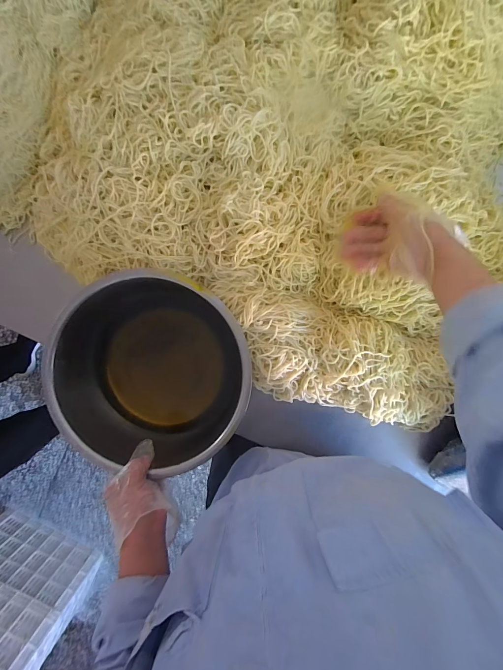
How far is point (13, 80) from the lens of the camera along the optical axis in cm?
46.4

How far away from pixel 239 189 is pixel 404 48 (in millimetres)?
283

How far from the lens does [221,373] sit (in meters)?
0.531

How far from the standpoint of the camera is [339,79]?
43.6 cm

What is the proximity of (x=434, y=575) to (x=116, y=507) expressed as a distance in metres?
0.357

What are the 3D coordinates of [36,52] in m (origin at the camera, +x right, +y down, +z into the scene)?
(-0.333, -0.436, 0.474)

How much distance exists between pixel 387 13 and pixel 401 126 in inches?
5.23

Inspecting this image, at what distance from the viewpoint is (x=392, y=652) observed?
0.573 ft

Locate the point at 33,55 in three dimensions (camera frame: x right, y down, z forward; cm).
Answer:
(-33.6, -43.1, 47.3)

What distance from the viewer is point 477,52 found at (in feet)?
1.334

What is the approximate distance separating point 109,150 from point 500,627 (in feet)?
2.039

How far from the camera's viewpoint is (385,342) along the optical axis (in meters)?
0.466

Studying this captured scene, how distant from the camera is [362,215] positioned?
1.449 ft

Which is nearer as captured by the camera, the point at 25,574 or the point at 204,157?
the point at 204,157

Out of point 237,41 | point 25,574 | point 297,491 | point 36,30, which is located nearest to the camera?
point 297,491

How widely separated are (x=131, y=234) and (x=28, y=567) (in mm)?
1480

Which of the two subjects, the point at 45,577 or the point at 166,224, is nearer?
the point at 166,224

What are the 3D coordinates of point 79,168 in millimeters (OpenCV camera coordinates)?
(-257, -249, 459)

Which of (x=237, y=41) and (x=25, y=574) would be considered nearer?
(x=237, y=41)

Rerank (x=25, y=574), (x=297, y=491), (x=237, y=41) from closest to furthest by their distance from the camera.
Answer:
(x=297, y=491)
(x=237, y=41)
(x=25, y=574)

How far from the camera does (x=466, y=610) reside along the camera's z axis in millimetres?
181

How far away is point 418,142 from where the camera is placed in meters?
0.470

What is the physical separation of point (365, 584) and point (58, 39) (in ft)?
2.568
